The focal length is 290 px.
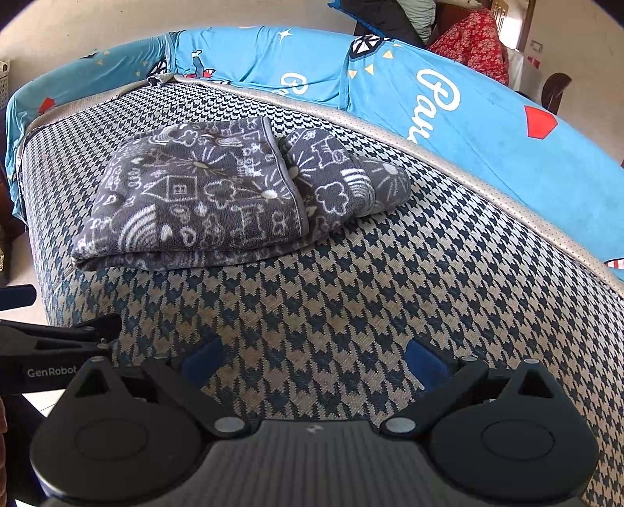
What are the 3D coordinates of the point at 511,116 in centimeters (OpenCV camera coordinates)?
(30.4, -23.9, 32.3)

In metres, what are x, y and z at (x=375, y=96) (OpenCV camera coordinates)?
(0.108, -0.307, 0.439)

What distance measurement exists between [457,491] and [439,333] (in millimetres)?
205

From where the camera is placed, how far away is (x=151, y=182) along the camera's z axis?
0.22 meters

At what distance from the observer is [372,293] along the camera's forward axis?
24.9 centimetres

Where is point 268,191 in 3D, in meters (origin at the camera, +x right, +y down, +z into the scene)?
(-0.043, -0.075, 0.264)

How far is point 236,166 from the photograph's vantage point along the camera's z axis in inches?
11.12

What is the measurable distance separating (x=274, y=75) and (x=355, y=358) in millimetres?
612

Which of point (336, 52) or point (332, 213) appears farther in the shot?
point (336, 52)

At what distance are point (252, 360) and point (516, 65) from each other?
1.84 metres

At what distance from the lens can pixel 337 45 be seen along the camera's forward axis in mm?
432

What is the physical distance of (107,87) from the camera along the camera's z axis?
58.0 cm

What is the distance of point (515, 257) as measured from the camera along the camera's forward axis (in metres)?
0.29

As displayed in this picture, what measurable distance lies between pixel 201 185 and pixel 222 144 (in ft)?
0.25

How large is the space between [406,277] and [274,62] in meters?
0.56

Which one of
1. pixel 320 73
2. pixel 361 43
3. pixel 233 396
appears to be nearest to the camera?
pixel 233 396

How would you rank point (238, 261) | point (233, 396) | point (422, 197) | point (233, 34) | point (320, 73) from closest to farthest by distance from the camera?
1. point (233, 396)
2. point (238, 261)
3. point (422, 197)
4. point (320, 73)
5. point (233, 34)

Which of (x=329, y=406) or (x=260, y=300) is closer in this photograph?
(x=329, y=406)

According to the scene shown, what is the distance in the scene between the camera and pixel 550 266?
288 millimetres

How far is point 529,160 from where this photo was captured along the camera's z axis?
13.06 inches

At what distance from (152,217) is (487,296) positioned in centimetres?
31.1

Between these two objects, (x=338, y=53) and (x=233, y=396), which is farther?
(x=338, y=53)

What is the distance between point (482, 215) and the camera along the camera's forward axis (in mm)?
336
